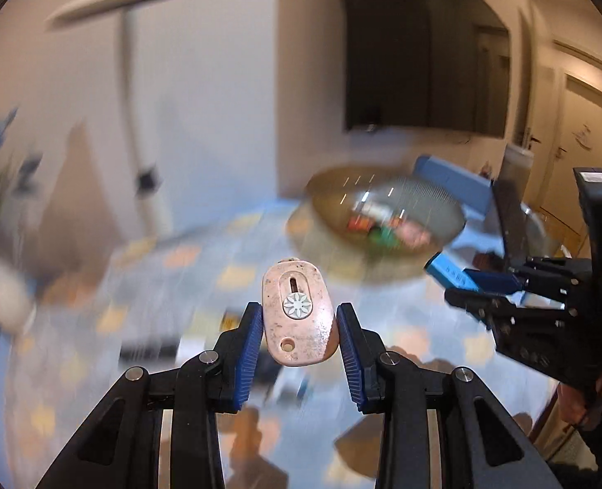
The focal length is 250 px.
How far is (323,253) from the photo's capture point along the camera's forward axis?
14.62 inches

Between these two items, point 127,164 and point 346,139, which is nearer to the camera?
point 127,164

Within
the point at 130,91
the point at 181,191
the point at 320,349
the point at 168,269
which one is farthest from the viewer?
the point at 181,191

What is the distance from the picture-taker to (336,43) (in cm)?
39.2

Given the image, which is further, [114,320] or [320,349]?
[114,320]

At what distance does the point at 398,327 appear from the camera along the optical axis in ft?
0.865

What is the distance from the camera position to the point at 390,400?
0.196 ft

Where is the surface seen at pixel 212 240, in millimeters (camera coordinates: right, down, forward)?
(-135, -7, 373)

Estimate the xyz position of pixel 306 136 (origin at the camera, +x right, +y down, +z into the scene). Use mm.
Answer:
(12, -220, 486)

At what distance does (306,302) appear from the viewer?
118mm

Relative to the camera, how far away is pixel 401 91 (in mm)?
415

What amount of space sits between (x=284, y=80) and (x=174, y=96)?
0.201 m

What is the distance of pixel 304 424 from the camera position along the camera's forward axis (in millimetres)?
181

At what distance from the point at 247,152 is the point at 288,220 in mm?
151

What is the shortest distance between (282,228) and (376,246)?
174 millimetres

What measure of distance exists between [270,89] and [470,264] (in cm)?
46.3

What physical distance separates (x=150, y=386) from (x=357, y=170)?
18.33 inches

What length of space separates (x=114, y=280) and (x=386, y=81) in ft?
1.883

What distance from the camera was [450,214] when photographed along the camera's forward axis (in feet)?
1.264

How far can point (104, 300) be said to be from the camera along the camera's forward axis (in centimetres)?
27.3

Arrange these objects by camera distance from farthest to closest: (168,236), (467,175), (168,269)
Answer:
1. (467,175)
2. (168,236)
3. (168,269)

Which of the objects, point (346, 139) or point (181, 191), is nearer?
point (181, 191)

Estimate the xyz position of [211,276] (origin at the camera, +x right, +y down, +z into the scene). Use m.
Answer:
(-0.118, 0.043, 0.318)
